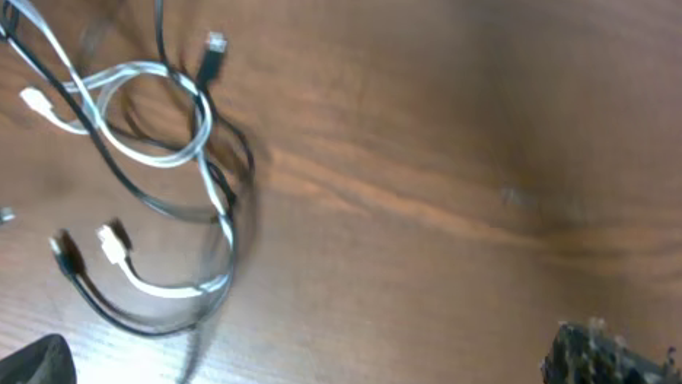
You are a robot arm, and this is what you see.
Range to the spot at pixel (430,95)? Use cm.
Approx. 39.6 cm.
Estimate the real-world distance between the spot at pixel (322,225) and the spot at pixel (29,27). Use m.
Approx. 0.278 m.
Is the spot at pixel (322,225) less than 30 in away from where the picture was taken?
Yes.
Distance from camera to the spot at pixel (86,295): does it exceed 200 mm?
Yes.
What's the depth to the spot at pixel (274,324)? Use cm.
Approx. 35.5 cm.
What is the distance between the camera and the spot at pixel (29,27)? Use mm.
Approx. 353 mm.
